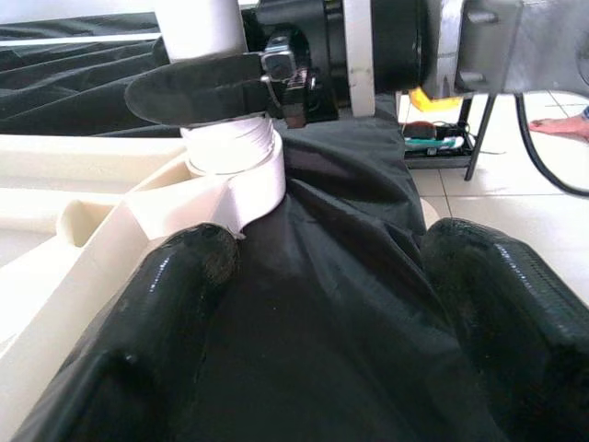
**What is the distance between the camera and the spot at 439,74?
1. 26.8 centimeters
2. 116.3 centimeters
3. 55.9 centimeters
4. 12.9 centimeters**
4.

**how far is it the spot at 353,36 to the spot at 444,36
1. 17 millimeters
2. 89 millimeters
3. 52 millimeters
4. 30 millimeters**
4.

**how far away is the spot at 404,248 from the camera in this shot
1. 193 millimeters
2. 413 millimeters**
1.

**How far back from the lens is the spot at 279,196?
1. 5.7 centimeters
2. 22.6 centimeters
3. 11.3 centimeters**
2.

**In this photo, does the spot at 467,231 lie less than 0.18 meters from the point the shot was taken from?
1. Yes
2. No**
1.

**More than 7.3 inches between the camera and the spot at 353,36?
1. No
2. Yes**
1.

